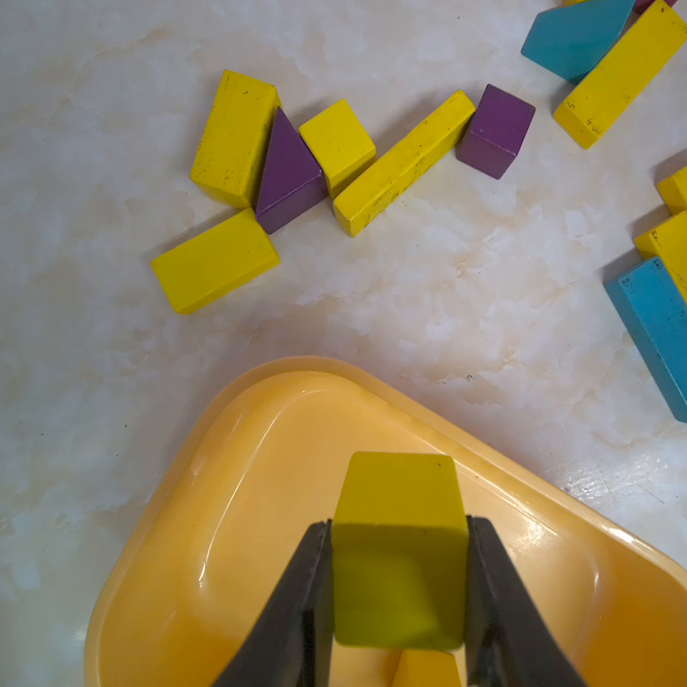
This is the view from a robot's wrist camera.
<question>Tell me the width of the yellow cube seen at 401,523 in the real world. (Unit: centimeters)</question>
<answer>3cm.</answer>
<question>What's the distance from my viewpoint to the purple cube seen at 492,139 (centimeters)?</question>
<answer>21cm.</answer>
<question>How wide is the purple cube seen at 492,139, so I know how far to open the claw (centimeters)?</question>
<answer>3cm.</answer>
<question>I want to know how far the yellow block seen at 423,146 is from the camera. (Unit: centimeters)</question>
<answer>20cm.</answer>
